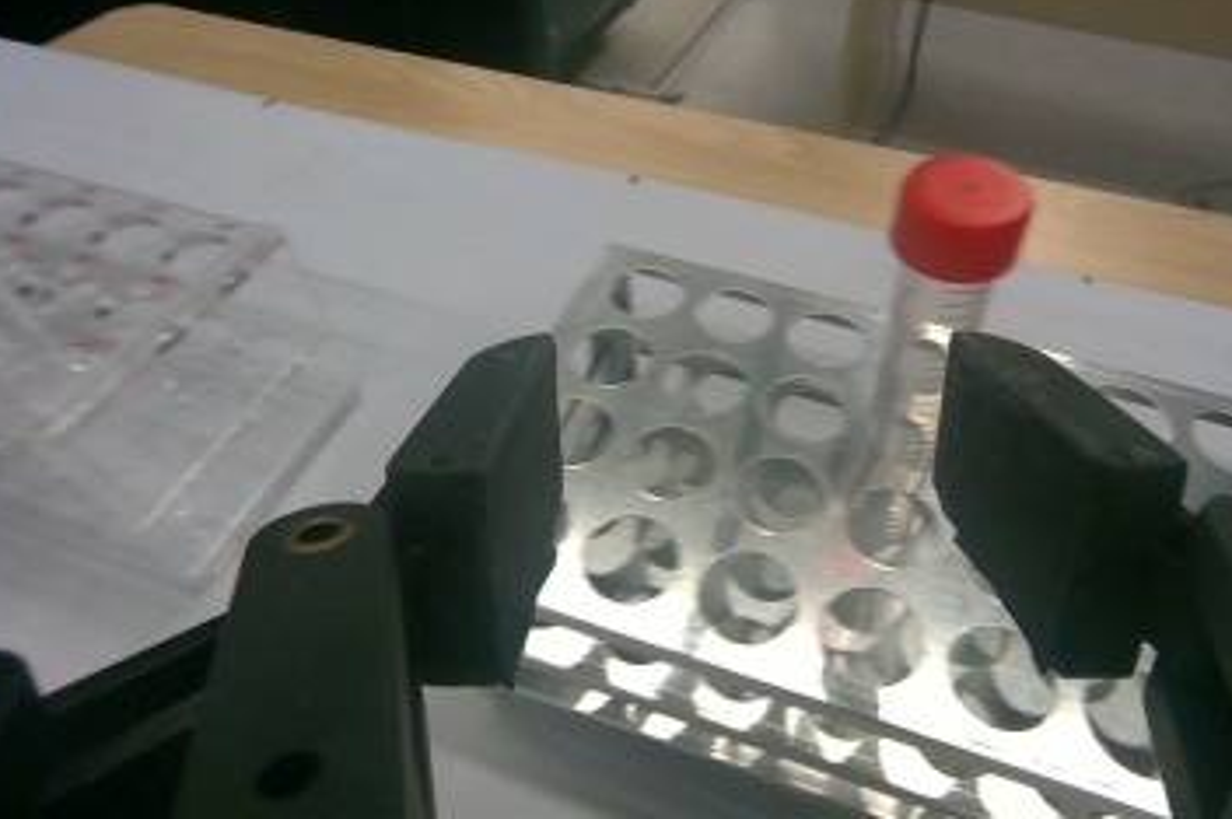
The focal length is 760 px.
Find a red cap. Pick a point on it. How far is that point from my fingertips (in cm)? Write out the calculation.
Where the fingertips would meet: at (755, 443), depth: about 11.2 cm
Red cap: at (967, 197), depth: about 11.9 cm
Ahead = object depth - fingertip depth = 11.9 - 11.2 = 0.7 cm
Right of the fingertips: about 3.4 cm
Down from the fingertips: about -3.8 cm
Distance = sqrt(ahead^2 + right^2 + down^2) = sqrt(0.7^2 + 3.4^2 + (-3.8)^2) = 5.1 cm
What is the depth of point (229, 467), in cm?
23.4
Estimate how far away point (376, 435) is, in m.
0.254
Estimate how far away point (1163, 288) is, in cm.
34.4
